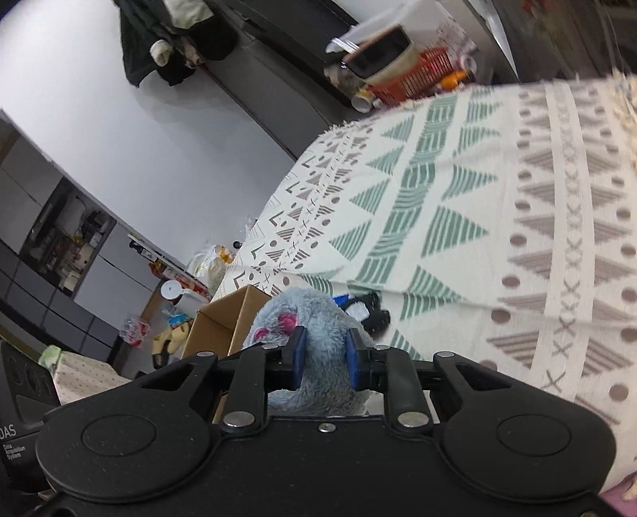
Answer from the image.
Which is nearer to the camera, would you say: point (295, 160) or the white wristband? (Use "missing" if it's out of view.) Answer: missing
Estimate depth: point (138, 185). Round it. Answer: Maybe 48 inches.
Depth to the plush, please. Round it. (Use "missing" if it's out of view.) Answer: Approximately 6 inches.
